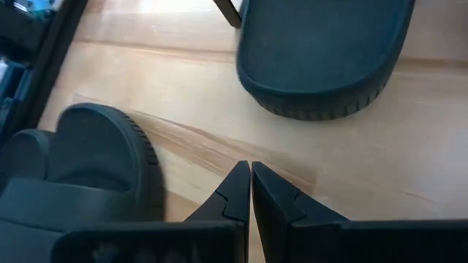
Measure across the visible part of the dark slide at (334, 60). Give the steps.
Actual size ≈ 7.3 cm
Endpoints: (236, 60), (396, 60)
Size in pixels = 396 - 236 = 160 px
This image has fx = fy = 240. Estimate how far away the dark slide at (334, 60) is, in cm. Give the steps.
Distance = focal length * actual size / size in pixels = 240 * 7.3 / 160 = 10.9 cm
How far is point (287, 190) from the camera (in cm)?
7.5
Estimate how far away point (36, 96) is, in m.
0.252
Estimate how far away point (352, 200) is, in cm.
11.2
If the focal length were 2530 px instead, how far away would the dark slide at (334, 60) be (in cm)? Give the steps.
Distance = focal length * actual size / size in pixels = 2530 * 7.3 / 160 = 115.4 cm
